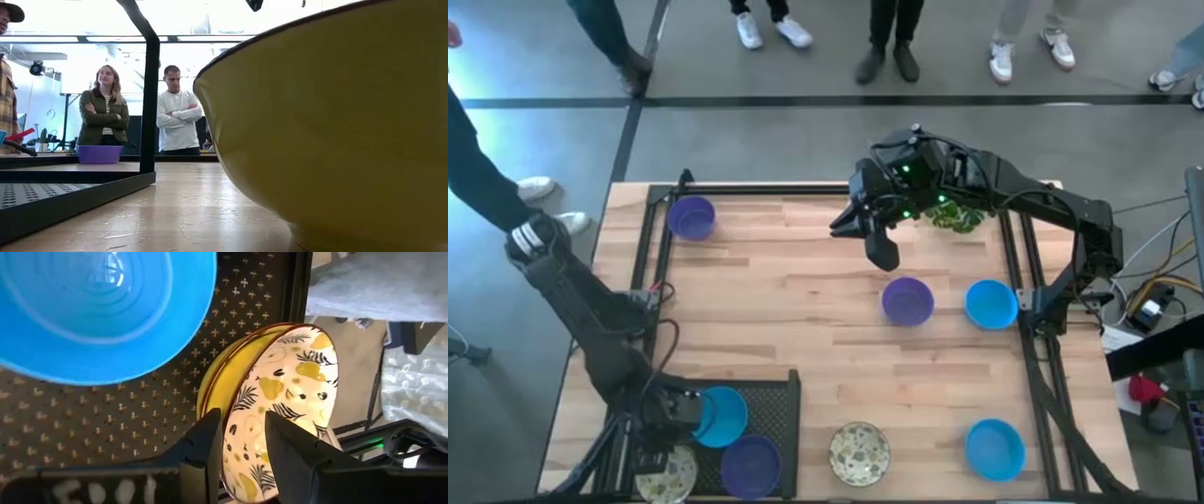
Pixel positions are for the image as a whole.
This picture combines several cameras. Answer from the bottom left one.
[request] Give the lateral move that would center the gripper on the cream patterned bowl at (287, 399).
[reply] Right 4.0 cm
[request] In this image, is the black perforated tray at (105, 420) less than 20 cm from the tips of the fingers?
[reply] Yes
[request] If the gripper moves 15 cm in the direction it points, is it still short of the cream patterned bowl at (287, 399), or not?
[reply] No
